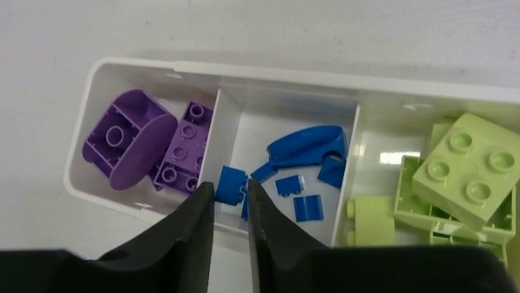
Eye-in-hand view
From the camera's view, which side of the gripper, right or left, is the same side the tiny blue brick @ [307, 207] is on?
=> right
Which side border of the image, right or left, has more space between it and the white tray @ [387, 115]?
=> left
